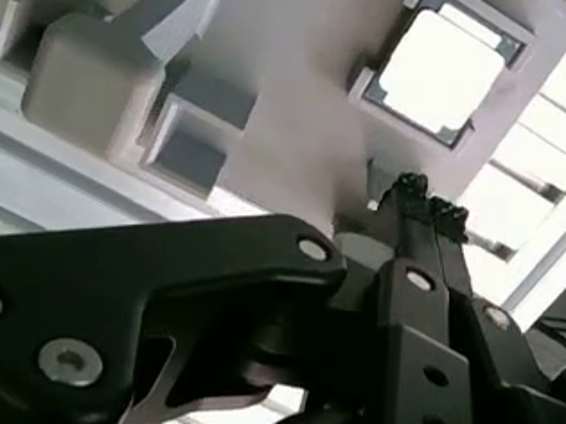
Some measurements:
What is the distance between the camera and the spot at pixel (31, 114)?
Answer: 19.7 centimetres
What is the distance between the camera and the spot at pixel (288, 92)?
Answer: 33.1 centimetres
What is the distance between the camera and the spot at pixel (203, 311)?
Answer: 10.0 centimetres
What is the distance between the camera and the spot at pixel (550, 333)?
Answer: 122.7 centimetres
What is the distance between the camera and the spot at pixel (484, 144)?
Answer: 33.1 centimetres
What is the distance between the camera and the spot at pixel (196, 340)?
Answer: 10.3 centimetres
